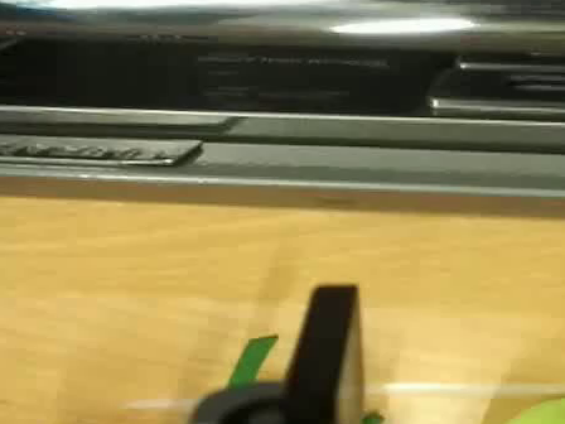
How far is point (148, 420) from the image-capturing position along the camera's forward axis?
324 mm

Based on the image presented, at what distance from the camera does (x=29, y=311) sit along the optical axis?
0.327m

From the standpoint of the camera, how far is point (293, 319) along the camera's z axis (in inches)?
11.55

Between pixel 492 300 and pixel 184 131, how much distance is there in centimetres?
11.7

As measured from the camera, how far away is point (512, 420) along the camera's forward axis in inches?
10.90

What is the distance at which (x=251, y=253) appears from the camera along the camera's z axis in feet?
0.958

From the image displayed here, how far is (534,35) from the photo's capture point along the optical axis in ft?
0.872

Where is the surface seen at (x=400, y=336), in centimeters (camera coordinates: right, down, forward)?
(3.6, 3.8, 28.2)

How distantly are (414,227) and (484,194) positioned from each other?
0.077 ft

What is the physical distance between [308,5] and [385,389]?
11.9 centimetres

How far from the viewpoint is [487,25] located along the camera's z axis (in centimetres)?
26.8

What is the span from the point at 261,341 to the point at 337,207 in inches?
1.86

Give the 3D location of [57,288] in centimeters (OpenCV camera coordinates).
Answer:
(-7.1, 2.5, 32.1)

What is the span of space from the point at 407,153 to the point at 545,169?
0.043m

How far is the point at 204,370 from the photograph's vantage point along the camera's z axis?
30.9 cm

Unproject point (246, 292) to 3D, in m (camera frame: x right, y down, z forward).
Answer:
(-0.011, 0.025, 0.296)

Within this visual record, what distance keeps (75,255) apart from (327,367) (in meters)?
0.205

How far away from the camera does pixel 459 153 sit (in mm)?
284
